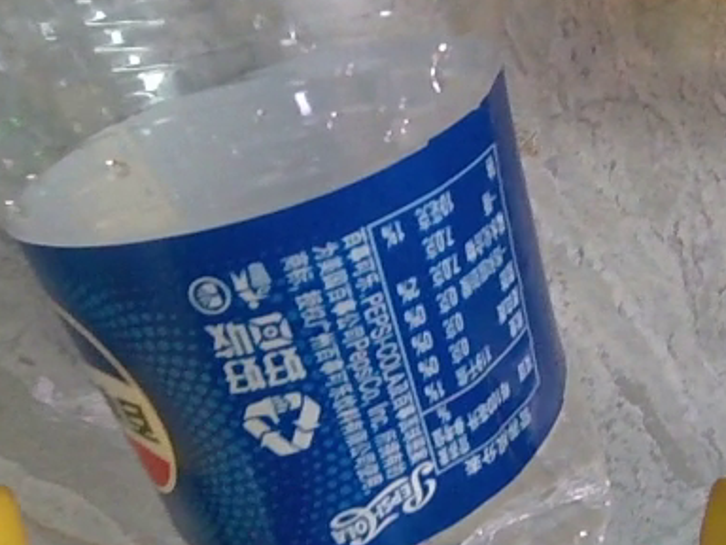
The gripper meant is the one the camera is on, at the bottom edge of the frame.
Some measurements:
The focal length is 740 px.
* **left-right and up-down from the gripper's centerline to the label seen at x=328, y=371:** 0.3 cm left, 3.1 cm up
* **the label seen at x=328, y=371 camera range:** 7.0 cm
